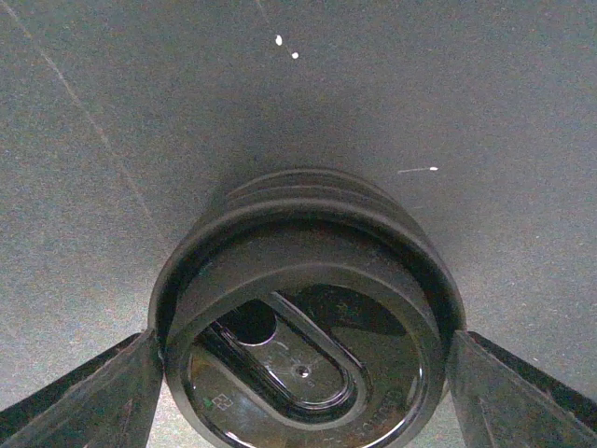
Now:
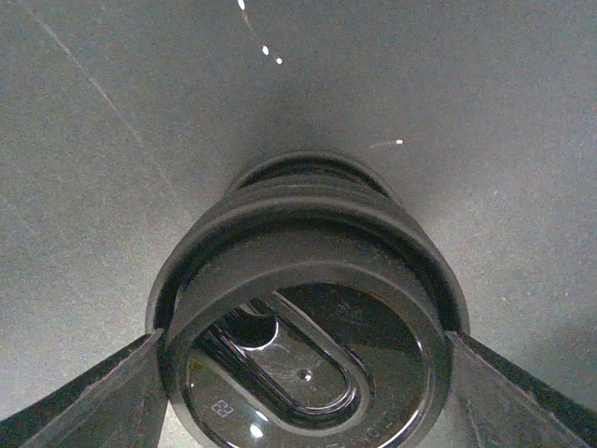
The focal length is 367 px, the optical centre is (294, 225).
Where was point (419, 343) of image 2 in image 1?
moved
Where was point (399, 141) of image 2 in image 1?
[433, 168]
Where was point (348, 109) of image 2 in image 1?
[375, 124]
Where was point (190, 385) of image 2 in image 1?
moved
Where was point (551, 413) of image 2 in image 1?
on the gripper
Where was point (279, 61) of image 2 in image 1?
[295, 55]
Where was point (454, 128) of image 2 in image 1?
[498, 157]
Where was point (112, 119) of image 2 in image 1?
[69, 110]
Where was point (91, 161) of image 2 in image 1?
[38, 162]
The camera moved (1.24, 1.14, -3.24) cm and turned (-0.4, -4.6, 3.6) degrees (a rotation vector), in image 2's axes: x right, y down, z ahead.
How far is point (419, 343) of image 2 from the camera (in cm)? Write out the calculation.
Same point in image 1: it moved, so can't triangulate
Depth by eye ≈ 9.1 cm
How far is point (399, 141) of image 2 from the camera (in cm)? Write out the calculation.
Same point in image 1: (433, 168)
Lens distortion: small
Corrected for the turn = (433, 168) rotated by (0.4, 4.6, -3.6) degrees = (464, 153)
Shift in x = 464 − 399 = 65 px
Pixels from centre = 464 − 294 = 170 px
Depth = (focal length × move right − pixels from centre × move ahead) ÷ shift = (367 × 1.24 − 170 × (-3.24)) ÷ 65 = (455.08 − (-550.8)) ÷ 65 = 1005.88 ÷ 65 = 15.5 cm
